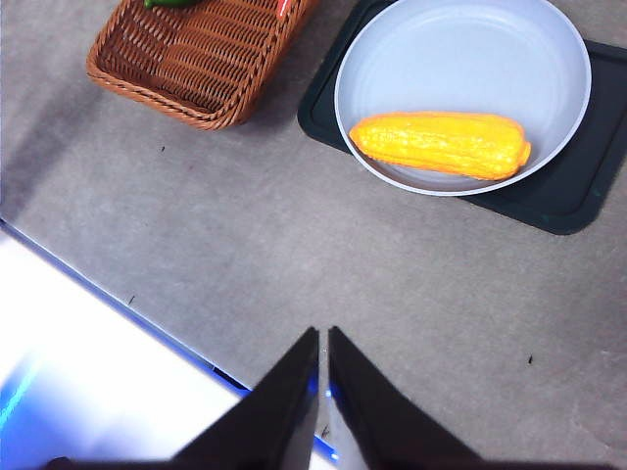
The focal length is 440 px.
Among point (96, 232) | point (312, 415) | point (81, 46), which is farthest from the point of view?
point (81, 46)

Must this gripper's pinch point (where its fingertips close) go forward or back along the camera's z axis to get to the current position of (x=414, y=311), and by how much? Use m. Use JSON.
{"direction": "forward", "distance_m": 0.226}

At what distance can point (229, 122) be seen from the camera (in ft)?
1.247

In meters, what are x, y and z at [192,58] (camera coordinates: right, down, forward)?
(-0.138, -0.188, 0.475)

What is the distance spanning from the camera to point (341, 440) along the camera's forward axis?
9.3 cm

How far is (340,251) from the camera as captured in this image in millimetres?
381

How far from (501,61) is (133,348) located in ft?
1.362

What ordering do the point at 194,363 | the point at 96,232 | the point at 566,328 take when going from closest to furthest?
the point at 566,328 < the point at 194,363 < the point at 96,232

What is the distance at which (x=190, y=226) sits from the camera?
43.0cm

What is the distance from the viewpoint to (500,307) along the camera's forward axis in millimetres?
334

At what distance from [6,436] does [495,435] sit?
1.438ft

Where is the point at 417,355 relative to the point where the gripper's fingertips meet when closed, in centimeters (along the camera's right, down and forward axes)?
(7.3, 6.4, 21.6)

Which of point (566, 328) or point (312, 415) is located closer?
point (312, 415)

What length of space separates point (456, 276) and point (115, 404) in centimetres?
31.8

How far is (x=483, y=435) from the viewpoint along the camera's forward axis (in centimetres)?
31.3

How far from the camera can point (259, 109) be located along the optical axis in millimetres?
447

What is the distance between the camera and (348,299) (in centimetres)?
36.7

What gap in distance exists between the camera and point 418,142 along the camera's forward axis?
33.6 cm

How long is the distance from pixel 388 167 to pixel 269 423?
319mm

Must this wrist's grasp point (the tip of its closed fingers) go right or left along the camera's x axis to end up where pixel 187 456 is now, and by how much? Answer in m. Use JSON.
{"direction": "left", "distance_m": 0.021}

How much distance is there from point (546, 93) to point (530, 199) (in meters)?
0.089

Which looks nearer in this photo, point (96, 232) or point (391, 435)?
point (391, 435)

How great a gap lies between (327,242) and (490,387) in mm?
169

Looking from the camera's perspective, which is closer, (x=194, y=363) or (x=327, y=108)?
(x=194, y=363)

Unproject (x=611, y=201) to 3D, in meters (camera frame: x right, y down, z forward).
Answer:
(0.218, -0.024, 0.333)

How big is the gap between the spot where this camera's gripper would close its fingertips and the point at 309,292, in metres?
0.256

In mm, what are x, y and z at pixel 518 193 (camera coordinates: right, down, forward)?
(156, -32, 351)
